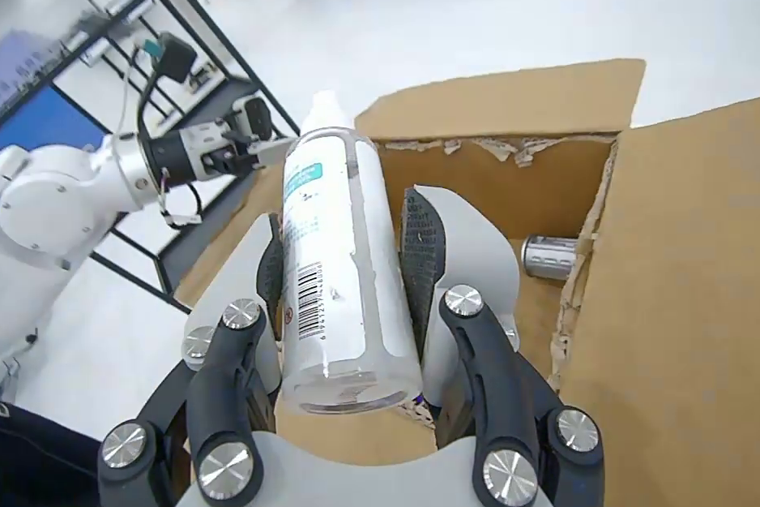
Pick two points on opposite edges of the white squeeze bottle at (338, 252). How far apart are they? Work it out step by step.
Real span ≈ 3.1 cm
Edge pixels: (285, 252), (395, 252)
Apparent span = 395 − 285 = 110 px
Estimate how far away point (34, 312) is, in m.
0.399
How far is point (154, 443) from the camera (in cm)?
6.8
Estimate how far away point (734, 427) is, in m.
0.145
